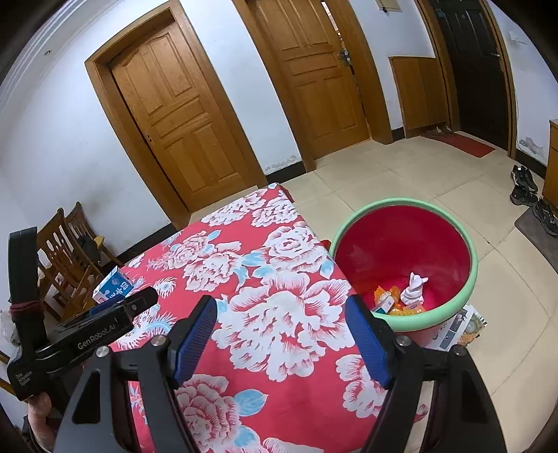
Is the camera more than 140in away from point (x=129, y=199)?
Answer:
No.
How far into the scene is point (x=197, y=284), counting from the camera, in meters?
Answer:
Approximately 0.354m.
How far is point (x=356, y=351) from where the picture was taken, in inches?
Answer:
Estimated at 7.1in.
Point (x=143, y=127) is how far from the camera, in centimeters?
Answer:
151.0cm, roughly.
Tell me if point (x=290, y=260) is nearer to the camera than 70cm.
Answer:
Yes.
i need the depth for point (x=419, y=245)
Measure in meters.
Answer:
I'd estimate 0.375m.
